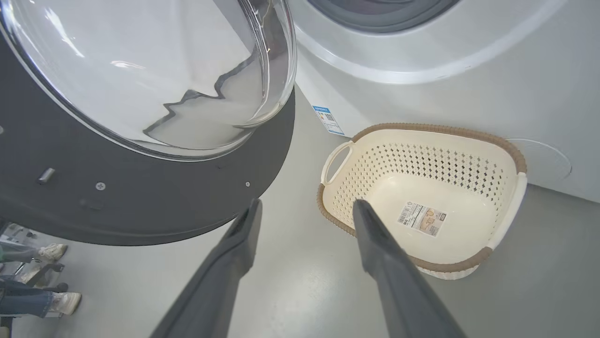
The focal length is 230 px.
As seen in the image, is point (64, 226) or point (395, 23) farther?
point (395, 23)

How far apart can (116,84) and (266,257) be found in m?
0.466

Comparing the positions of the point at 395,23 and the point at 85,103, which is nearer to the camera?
the point at 85,103

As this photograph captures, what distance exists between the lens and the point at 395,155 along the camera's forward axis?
477 millimetres

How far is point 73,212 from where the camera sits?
0.559 feet

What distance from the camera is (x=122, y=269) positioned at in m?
0.815

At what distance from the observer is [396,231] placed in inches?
17.32

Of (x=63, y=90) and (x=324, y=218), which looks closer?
(x=63, y=90)

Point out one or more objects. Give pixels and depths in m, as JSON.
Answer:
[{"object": "basket", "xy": [422, 196], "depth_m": 0.454}, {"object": "door", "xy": [141, 206], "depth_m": 0.208}]

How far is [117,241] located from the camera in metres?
0.200

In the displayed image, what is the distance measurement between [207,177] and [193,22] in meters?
0.153

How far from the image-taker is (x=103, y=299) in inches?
30.37

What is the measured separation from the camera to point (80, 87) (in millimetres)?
171

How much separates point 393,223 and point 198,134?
1.284 feet

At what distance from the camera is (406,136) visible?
16.76 inches

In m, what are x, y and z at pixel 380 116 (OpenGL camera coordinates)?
(0.166, 0.105, -0.466)

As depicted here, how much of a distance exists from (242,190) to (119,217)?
0.133 m

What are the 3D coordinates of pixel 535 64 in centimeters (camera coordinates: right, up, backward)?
(23.8, 10.5, -21.9)
